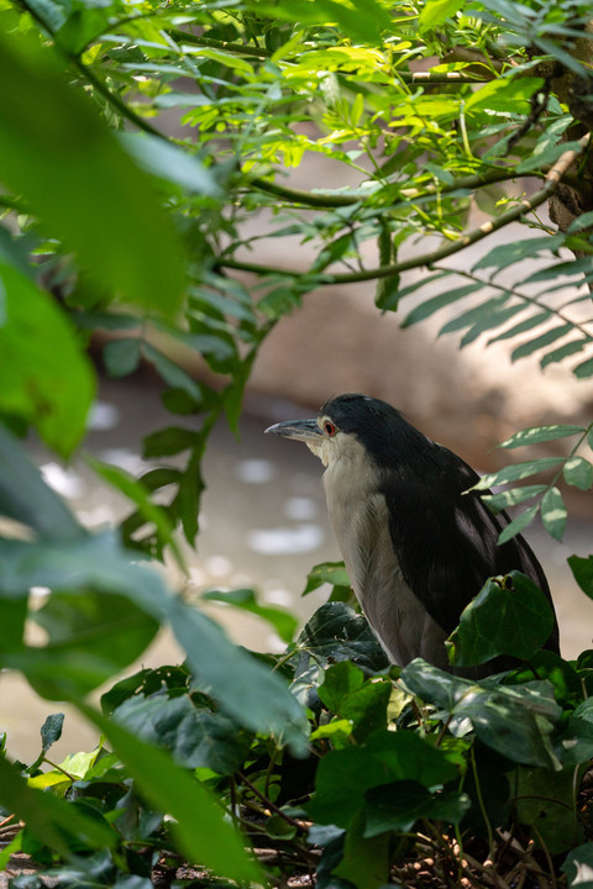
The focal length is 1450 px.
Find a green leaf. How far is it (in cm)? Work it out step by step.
Pixel: (182, 804)
Edge pixels: (80, 703), (253, 880)
Size in the image = sqrt((253 - 80)^2 + (880 - 703)^2) = 248 px
True size ≈ 17.8 cm
Depth = focal length * true size / size in the image = 1450 * 17.8 / 248 = 104.1 cm
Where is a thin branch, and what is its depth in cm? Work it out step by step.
Pixel: (449, 248)
Edge pixels: (226, 267), (586, 145)
Size in the image = sqrt((586 - 226)^2 + (267 - 145)^2) = 380 px
True size ≈ 39.5 cm
Depth = focal length * true size / size in the image = 1450 * 39.5 / 380 = 150.7 cm
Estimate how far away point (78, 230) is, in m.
0.986
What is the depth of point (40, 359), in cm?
104.5
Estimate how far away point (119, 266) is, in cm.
98.7
